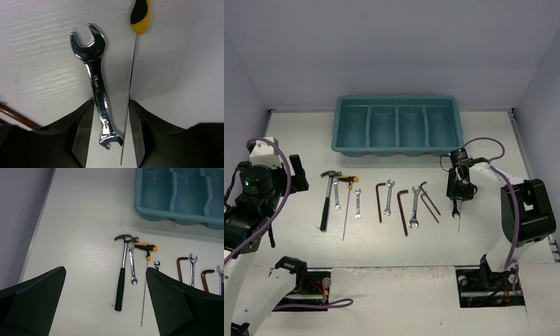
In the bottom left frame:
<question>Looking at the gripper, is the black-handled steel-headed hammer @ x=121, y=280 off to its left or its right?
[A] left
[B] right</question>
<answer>[B]</answer>
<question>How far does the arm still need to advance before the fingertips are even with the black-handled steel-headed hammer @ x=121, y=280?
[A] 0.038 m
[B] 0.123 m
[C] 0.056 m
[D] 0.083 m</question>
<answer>[B]</answer>
